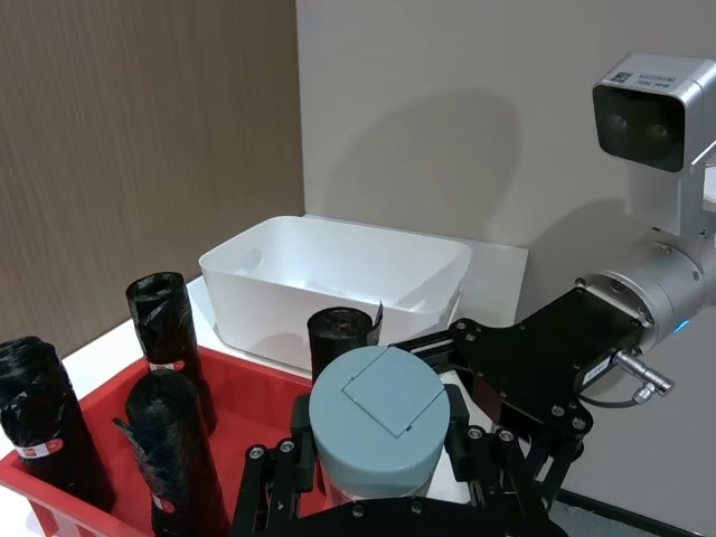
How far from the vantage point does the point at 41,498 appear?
283 mm

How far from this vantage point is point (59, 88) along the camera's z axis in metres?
0.476

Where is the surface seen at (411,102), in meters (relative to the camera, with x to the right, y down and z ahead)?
(0.096, -0.302, 0.828)

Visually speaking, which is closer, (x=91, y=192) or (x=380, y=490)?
(x=380, y=490)

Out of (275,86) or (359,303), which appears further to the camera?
(275,86)

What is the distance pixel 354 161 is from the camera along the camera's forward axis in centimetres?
92.1

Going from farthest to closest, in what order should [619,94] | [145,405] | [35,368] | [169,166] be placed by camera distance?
[169,166] → [35,368] → [145,405] → [619,94]

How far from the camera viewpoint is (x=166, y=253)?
0.658 meters

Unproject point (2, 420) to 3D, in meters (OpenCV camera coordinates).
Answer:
(-0.222, 0.098, 0.271)

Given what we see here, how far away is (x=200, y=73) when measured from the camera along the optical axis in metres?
0.659

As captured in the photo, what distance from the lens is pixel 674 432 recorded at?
90.0 centimetres

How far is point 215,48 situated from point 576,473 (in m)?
1.165

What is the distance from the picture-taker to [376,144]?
888 millimetres

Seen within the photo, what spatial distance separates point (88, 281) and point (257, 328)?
0.232 m

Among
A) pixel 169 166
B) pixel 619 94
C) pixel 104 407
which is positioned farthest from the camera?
pixel 169 166

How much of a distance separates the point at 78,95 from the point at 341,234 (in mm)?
360

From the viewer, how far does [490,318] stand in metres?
0.626

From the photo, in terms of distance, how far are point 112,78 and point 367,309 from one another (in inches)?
16.48

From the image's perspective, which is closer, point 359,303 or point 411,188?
point 359,303

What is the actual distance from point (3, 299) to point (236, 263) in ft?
0.811

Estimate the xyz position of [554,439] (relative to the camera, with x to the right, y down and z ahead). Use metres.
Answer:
(0.089, 0.080, 0.199)

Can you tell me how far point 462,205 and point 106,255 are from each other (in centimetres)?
61.5

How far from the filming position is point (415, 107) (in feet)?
2.714
